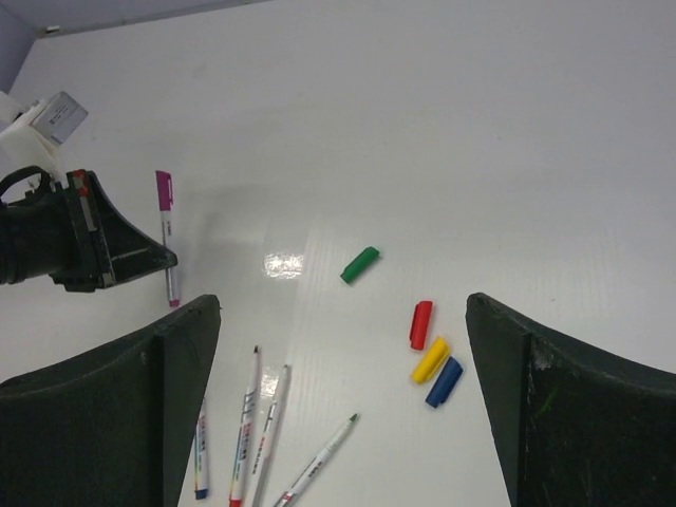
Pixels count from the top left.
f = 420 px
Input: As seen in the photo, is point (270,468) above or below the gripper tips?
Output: Below
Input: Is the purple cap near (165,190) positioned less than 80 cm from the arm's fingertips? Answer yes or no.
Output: Yes
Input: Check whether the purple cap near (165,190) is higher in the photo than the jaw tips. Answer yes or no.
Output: Yes
